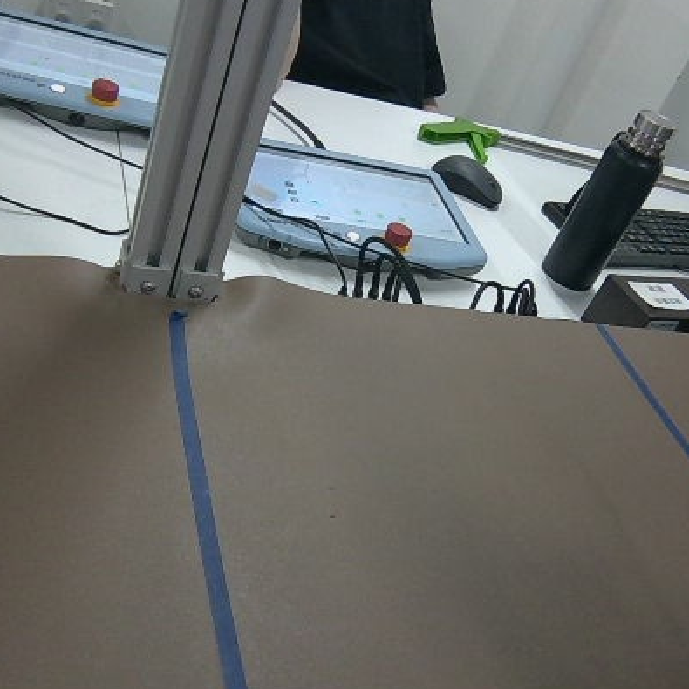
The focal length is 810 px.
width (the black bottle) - 7cm
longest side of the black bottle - 23cm
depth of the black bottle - 94cm
